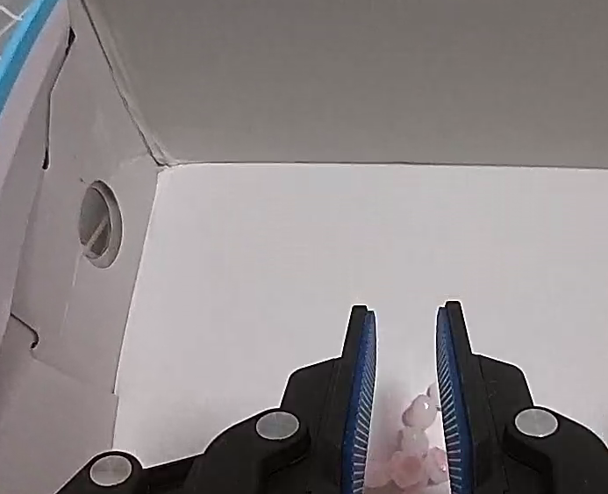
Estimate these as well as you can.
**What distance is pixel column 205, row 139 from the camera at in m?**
0.240

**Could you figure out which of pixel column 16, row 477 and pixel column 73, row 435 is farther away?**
pixel column 73, row 435

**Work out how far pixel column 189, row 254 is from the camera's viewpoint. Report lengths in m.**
0.236

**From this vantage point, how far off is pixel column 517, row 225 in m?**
0.225

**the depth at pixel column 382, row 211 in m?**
0.236

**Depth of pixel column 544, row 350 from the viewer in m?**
0.199

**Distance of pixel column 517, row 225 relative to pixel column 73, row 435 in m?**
0.201

